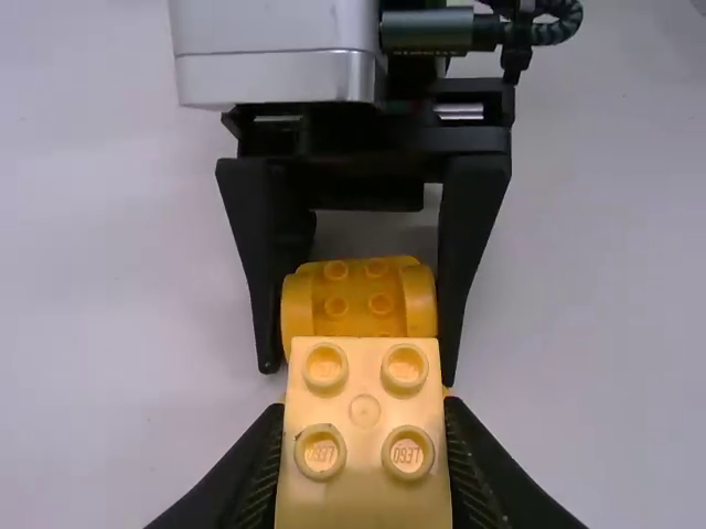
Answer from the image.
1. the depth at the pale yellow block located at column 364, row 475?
roughly 79 millimeters
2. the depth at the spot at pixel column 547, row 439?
roughly 154 millimeters
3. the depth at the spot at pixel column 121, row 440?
roughly 161 millimeters
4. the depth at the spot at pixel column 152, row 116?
roughly 269 millimeters
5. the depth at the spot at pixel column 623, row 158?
roughly 229 millimeters
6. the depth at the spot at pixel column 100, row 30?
roughly 331 millimeters
